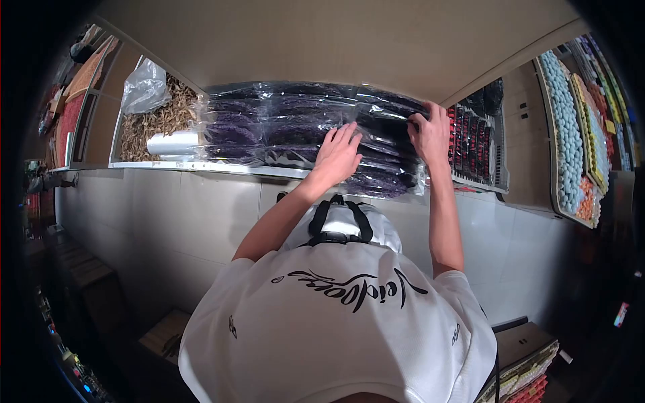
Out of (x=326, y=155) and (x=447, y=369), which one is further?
(x=326, y=155)

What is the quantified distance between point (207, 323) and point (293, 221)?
0.27 m

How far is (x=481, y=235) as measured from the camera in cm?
177.6

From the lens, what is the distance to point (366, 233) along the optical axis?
1.533 feet

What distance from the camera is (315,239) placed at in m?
0.44

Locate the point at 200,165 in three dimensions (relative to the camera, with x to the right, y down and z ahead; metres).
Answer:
(-0.463, -0.173, 0.587)

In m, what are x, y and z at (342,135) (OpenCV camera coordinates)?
(0.017, -0.180, 0.442)

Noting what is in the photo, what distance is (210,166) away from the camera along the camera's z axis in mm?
583

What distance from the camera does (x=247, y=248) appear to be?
1.250 ft

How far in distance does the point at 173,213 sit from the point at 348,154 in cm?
222.6

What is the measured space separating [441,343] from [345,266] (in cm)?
18.5

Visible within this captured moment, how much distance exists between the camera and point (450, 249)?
390mm

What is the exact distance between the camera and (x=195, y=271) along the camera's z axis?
1.88 metres

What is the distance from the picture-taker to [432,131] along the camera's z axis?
35.5 centimetres

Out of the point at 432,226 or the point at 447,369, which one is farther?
the point at 432,226

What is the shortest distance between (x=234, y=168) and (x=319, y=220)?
341 mm

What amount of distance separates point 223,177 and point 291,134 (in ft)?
4.49

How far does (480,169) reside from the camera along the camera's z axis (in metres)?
0.52

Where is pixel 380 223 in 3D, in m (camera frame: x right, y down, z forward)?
(0.122, 0.021, 0.533)

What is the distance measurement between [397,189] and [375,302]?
1.167 feet
